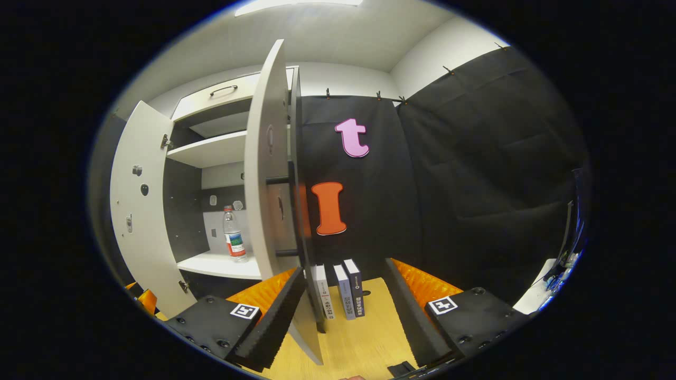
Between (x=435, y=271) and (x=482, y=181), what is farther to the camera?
(x=435, y=271)

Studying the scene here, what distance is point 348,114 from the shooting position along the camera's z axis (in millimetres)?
1029

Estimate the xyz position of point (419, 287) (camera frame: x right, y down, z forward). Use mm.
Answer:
(55, 73, 90)

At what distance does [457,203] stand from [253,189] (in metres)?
0.928

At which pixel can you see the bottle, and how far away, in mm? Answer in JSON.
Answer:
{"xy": [233, 241], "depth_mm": 483}

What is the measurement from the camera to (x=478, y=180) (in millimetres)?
623

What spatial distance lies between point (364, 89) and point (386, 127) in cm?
99.3

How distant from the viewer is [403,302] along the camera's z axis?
83mm

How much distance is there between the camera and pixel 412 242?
0.953 meters

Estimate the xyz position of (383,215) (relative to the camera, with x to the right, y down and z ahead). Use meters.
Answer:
(0.261, 0.138, 0.951)

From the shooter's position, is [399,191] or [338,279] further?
[399,191]

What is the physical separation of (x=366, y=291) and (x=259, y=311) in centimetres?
93.5

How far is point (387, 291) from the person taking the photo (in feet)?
2.487

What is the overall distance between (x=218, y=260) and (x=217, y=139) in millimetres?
518

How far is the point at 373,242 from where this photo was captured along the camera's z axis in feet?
3.049

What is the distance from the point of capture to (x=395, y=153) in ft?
3.305

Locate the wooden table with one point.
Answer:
[364, 342]

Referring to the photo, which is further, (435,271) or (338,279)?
(435,271)

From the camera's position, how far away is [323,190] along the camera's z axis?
0.887m
